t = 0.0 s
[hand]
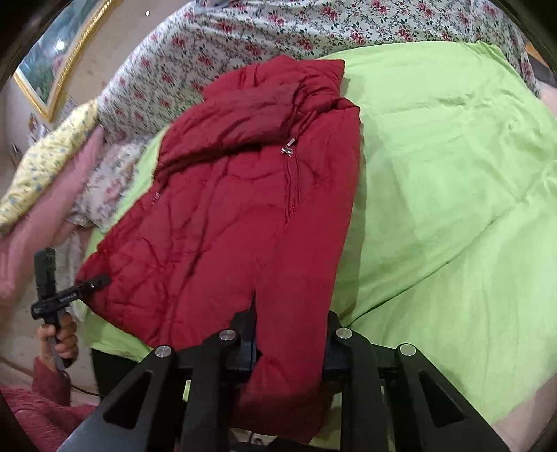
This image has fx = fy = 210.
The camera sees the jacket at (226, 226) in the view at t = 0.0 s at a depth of 9 in.
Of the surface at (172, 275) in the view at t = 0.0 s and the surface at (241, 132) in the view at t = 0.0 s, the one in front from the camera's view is the surface at (172, 275) in the view at t = 0.0 s.
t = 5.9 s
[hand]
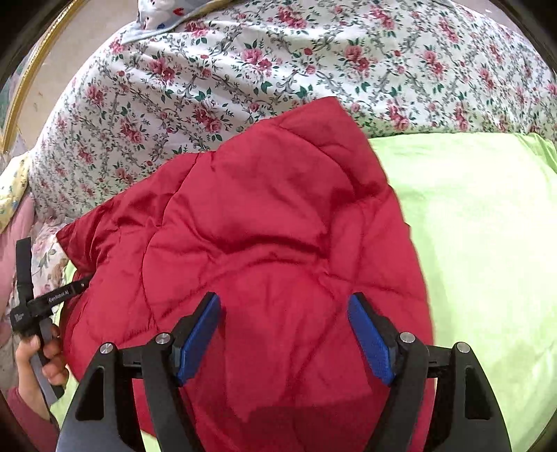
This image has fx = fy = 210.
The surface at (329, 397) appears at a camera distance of 3 in.
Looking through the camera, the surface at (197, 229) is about 6 in away.
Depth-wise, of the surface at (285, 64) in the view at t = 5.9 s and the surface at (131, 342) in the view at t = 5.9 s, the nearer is the surface at (131, 342) in the view at t = 5.9 s.
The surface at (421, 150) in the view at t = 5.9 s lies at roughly 10 in from the camera.
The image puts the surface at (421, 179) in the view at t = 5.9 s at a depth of 9 in.
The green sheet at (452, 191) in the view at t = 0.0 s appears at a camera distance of 6 in.
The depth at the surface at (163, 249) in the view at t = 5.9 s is 6 in.
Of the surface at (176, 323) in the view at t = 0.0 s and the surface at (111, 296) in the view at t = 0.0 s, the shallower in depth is the surface at (176, 323) in the view at t = 0.0 s.
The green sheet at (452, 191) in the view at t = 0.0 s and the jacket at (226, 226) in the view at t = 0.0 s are 9 in apart.
